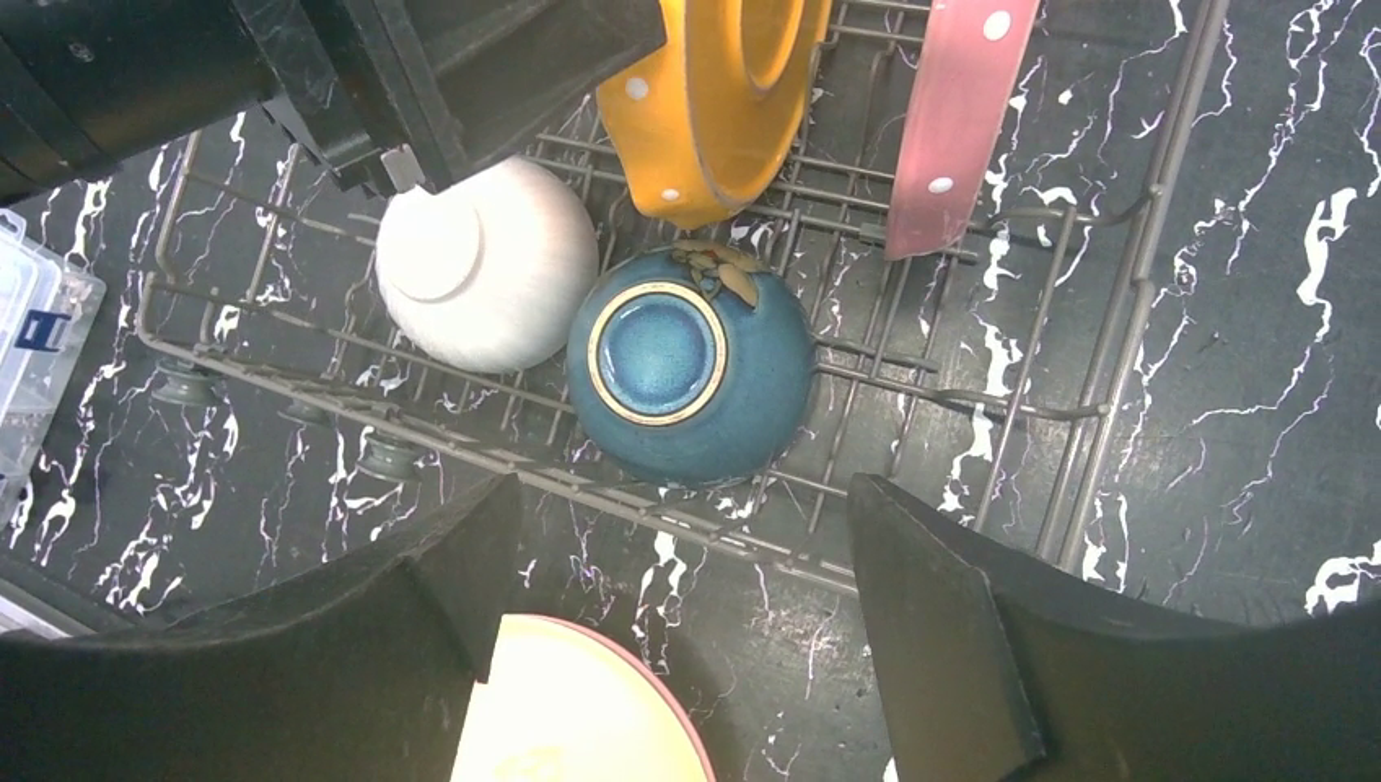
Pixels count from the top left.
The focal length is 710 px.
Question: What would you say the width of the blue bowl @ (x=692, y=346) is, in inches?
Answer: ~4.3 inches

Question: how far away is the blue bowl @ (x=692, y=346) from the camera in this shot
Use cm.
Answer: ~29.0 centimeters

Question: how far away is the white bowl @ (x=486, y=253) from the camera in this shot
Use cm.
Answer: ~32.4 centimeters

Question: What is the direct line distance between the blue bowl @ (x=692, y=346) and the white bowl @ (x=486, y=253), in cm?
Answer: ~11.0 centimeters

